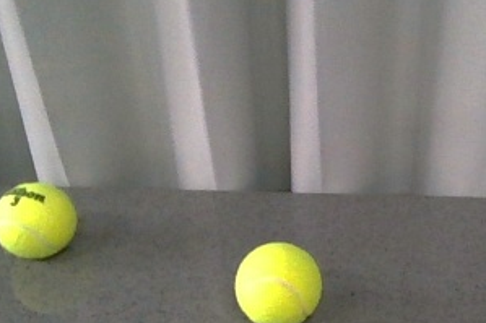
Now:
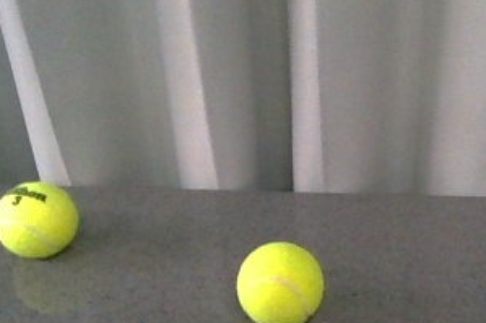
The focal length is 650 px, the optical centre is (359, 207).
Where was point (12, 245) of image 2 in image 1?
[10, 246]
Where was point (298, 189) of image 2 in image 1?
[296, 189]
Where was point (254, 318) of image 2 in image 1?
[252, 319]
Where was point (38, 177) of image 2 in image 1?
[36, 178]
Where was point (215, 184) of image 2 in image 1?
[213, 184]
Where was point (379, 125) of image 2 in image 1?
[377, 126]
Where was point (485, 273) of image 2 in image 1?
[482, 273]
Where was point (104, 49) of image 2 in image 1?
[103, 50]
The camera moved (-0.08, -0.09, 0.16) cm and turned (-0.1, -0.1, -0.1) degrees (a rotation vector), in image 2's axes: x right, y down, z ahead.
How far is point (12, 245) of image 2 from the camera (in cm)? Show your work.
Same point in image 1: (10, 246)
Lens distortion: small
Corrected for the turn = (10, 246) rotated by (0.1, 0.1, 0.1) degrees = (11, 244)
Disparity in x = 11 - 12 = -1 px, too small to triangulate
Depth ≈ 56.7 cm
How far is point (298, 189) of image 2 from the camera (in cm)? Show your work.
Same point in image 1: (296, 189)
Lens distortion: small
Corrected for the turn = (296, 189) rotated by (0.1, 0.1, 0.1) degrees = (297, 188)
Disparity in x = 297 - 298 = -1 px, too small to triangulate
Depth ≈ 72.8 cm
